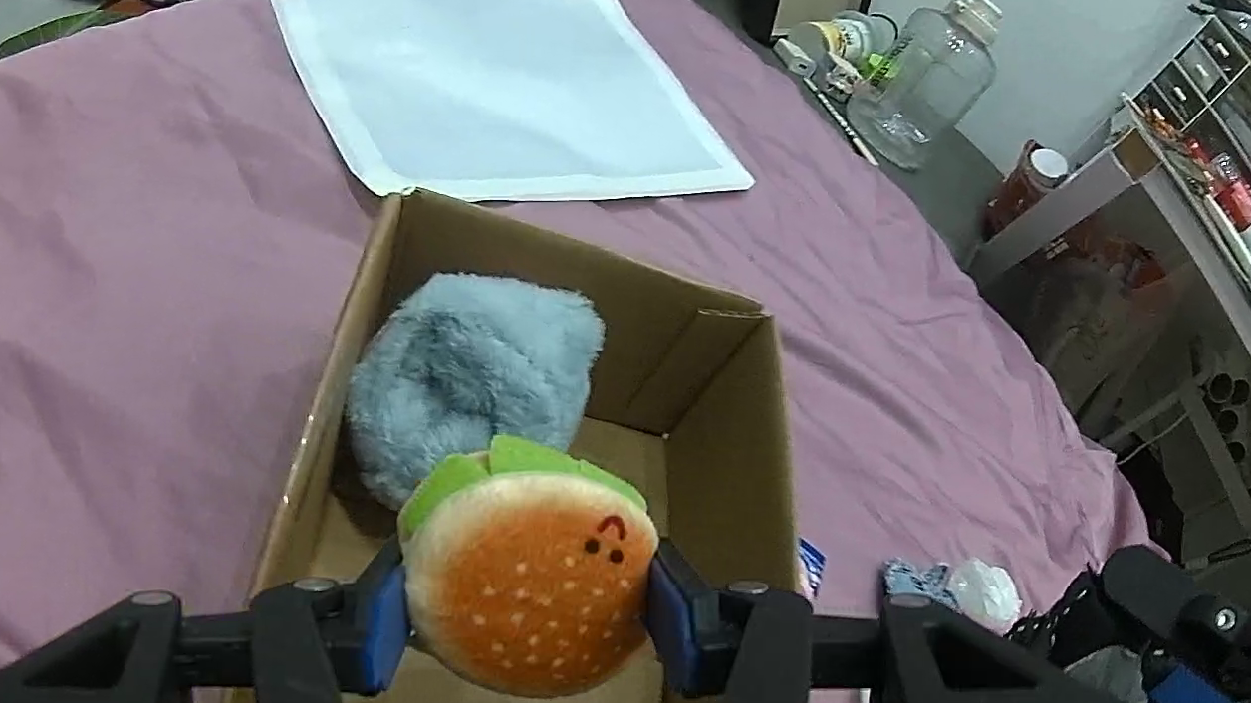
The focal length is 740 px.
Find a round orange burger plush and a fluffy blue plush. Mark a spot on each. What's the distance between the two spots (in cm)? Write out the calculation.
Round orange burger plush: pixel (532, 590), depth ≈ 12.1 cm
Fluffy blue plush: pixel (477, 391), depth ≈ 23.8 cm
Difference across the image ≈ 3.6 cm
Depth difference = 23.8 - 12.1 = 11.7 cm
Straight-line distance = √(difference across the image² + depth difference²) = √(3.6² + 11.7²) = 12.2 cm
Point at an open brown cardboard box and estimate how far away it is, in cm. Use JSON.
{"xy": [726, 401], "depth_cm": 29.3}
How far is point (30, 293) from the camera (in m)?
0.274
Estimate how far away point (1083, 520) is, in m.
0.490
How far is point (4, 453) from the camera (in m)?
0.235
